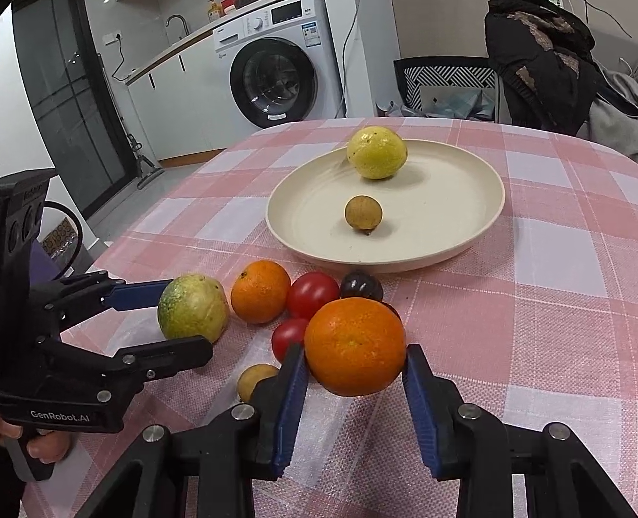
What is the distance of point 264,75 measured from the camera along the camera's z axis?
1.398 meters

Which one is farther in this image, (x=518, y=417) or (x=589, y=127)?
(x=589, y=127)

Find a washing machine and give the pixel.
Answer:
[275, 59]

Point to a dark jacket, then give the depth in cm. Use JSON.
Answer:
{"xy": [538, 54], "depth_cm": 52.5}

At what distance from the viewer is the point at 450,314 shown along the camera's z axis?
0.162 meters

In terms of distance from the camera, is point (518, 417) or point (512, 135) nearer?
point (518, 417)

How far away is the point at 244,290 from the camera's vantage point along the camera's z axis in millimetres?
176

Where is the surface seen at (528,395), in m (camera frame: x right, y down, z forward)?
(0.101, 0.066, 0.112)

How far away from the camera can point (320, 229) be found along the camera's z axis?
25.1 cm

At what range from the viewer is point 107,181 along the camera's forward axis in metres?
1.942

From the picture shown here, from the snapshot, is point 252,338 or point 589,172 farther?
point 589,172

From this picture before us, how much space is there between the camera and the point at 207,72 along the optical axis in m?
1.488

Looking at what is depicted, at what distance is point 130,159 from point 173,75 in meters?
0.824

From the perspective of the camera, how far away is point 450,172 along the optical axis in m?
0.265

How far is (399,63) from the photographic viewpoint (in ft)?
4.536

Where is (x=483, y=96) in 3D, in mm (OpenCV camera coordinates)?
(847, -900, 1311)

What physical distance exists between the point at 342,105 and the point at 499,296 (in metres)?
1.326

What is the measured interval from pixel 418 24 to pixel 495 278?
172.6 centimetres

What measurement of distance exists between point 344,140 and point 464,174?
8.41 inches
